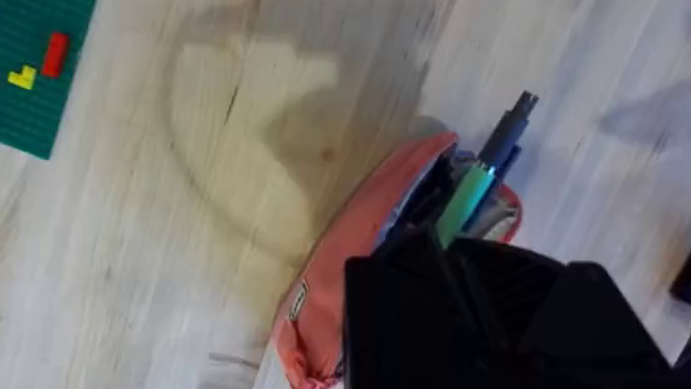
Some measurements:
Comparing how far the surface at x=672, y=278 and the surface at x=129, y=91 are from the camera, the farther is the surface at x=672, y=278.
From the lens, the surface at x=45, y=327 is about 381 millimetres away.
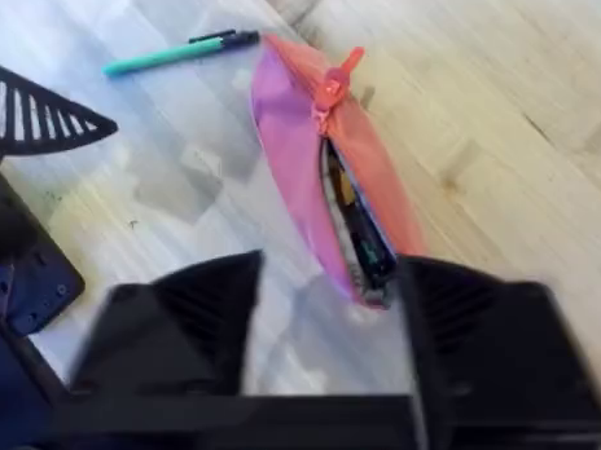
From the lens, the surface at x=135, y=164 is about 432 millimetres away.
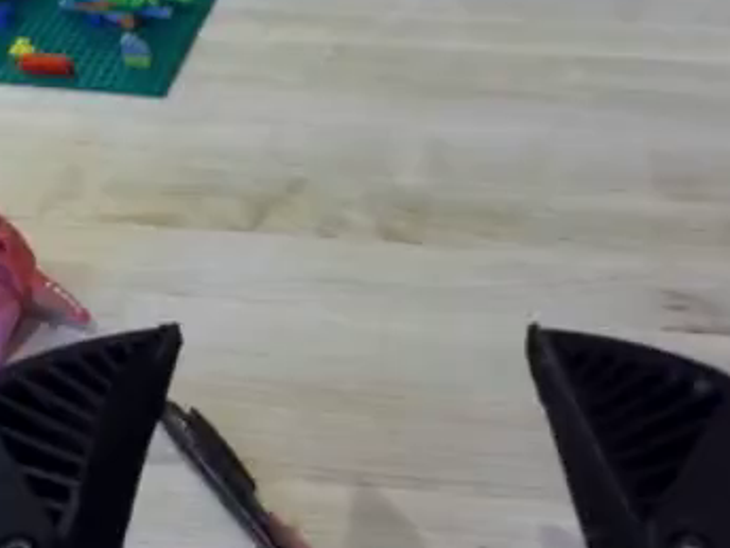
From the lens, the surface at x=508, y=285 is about 386 millimetres away.
